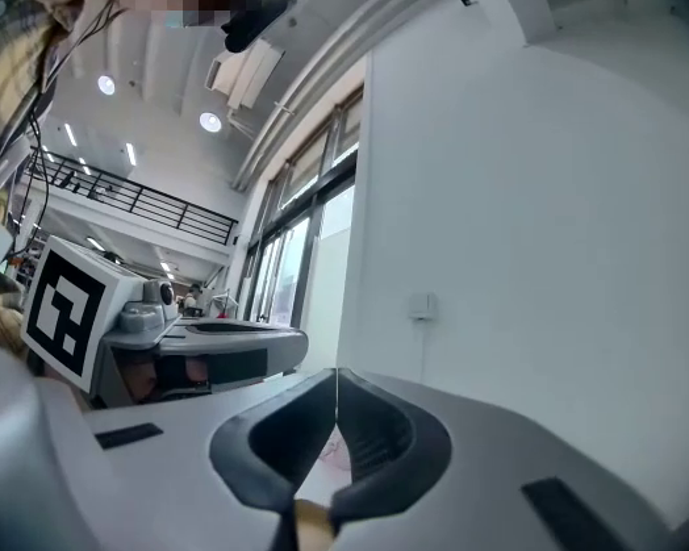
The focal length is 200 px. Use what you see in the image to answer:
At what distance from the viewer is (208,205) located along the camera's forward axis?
393.8cm

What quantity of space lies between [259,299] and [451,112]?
280.0cm

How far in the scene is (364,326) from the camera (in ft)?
2.56

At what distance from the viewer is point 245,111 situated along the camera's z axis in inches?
130.00

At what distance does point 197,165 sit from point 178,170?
494 millimetres

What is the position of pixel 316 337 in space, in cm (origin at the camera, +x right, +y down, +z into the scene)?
(-22.6, 49.7, 154.9)

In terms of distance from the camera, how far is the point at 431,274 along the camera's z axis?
63.1 centimetres

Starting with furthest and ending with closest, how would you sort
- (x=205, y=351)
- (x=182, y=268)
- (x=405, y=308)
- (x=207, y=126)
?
(x=182, y=268)
(x=207, y=126)
(x=405, y=308)
(x=205, y=351)

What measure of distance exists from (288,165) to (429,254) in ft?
13.80

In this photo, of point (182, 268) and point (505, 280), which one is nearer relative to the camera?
point (505, 280)

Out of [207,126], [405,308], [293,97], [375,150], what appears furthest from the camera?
[207,126]

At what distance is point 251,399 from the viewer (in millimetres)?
72

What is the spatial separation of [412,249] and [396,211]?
0.698 ft

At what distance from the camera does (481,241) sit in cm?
52.9

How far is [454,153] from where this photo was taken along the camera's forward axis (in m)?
0.66

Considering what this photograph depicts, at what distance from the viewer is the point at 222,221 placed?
412.6 centimetres

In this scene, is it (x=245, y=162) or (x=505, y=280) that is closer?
(x=505, y=280)

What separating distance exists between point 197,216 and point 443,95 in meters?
4.89

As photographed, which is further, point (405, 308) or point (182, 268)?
point (182, 268)

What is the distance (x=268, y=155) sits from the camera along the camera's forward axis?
12.939 feet

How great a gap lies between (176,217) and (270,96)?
3.25 meters

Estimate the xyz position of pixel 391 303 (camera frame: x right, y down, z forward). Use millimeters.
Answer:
(172, 103, 721)

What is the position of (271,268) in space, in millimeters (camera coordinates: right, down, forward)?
(-995, -86, 2606)
